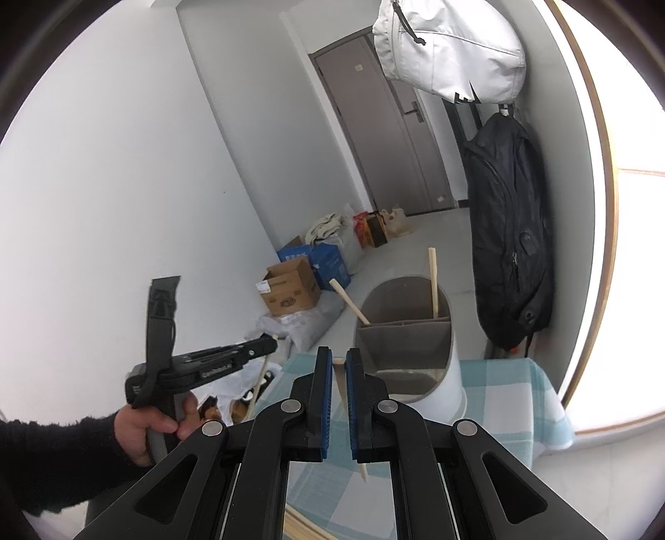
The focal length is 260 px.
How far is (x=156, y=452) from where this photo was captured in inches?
5.91

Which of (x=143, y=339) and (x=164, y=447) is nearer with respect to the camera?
(x=164, y=447)

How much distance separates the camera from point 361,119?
2.108 meters

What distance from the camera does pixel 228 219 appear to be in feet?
4.007

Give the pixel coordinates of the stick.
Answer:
(260, 378)

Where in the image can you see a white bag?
[449, 50]

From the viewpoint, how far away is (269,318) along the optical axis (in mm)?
1294

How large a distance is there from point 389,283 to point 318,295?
108.5 cm

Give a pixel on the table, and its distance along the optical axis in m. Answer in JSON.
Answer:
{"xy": [511, 399], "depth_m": 0.254}

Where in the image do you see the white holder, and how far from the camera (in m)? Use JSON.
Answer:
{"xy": [416, 345], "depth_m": 0.262}

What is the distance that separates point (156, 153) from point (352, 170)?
76.33 inches

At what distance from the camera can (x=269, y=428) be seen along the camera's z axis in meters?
0.067

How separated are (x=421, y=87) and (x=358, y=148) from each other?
2.297 m

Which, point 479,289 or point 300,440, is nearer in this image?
point 300,440

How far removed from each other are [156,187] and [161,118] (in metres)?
0.400

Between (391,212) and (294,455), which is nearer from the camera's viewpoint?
(294,455)

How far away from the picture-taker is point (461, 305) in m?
1.059

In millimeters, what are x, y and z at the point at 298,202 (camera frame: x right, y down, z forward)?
(-296, -614, 1736)

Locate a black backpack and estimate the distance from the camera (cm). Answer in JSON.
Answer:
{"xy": [511, 249], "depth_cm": 34.3}

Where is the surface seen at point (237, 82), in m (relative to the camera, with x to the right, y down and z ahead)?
(-0.699, -1.401, 1.214)

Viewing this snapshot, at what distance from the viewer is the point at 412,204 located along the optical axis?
2.429 meters

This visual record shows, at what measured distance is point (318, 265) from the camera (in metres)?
1.417
